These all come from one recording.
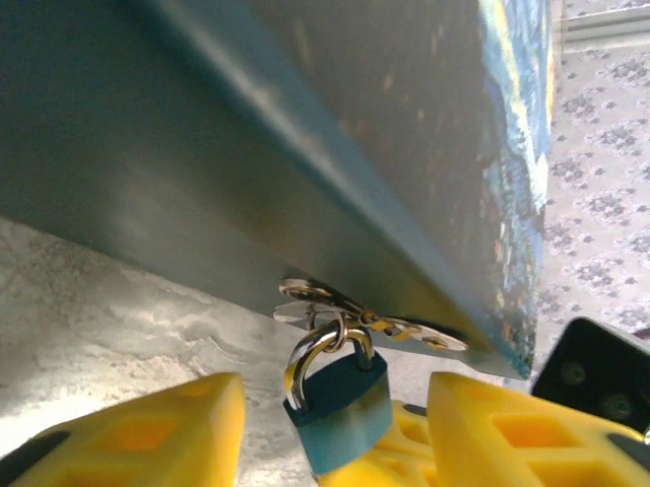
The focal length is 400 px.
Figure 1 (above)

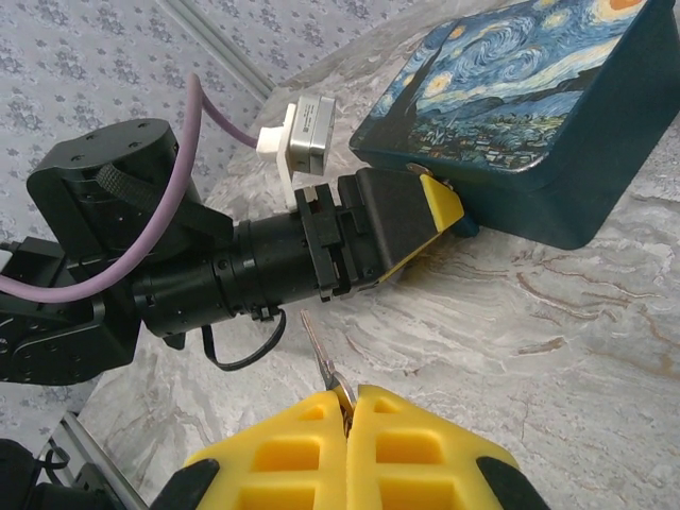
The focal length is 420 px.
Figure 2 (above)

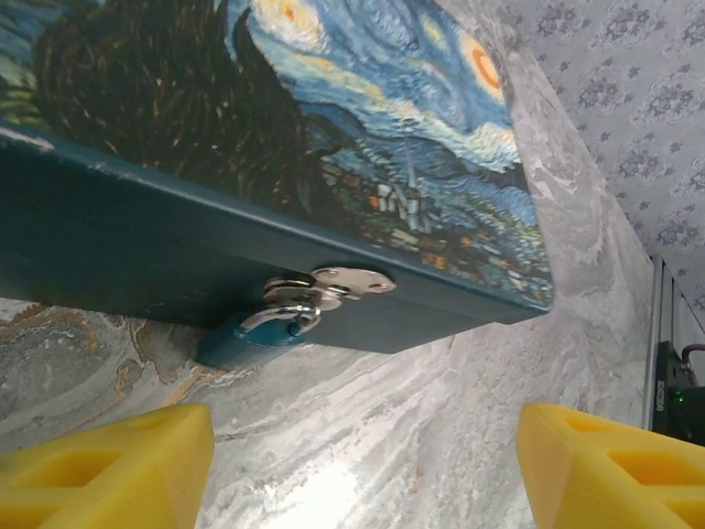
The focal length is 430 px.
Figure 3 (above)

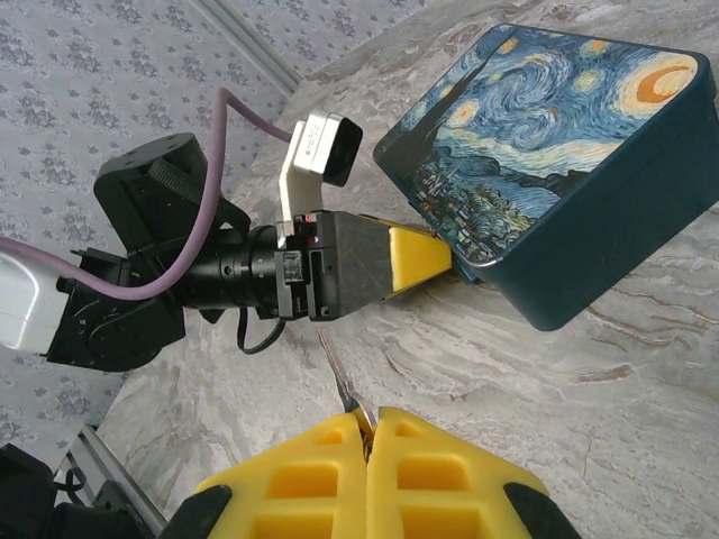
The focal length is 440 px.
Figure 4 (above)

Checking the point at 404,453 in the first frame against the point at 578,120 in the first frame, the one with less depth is the point at 404,453 in the first frame.
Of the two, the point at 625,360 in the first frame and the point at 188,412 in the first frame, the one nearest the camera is the point at 188,412 in the first frame.
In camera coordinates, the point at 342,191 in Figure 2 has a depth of 9 inches.
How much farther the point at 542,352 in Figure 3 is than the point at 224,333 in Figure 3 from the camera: 6 inches.
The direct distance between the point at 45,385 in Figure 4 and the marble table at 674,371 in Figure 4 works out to 30 inches.
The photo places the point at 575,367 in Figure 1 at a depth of 6 inches.
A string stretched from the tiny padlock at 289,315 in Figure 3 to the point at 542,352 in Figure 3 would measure 9 inches.
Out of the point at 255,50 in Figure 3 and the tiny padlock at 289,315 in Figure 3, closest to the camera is the point at 255,50 in Figure 3.
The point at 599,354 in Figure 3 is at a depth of 14 inches.
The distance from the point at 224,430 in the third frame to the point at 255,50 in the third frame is 4 inches.
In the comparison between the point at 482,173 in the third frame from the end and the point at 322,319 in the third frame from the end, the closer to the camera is the point at 482,173 in the third frame from the end.
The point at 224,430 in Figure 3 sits 5 inches from the camera.
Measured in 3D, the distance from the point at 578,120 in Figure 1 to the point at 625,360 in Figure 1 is 27 inches.
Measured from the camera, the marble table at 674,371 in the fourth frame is 8 inches away.
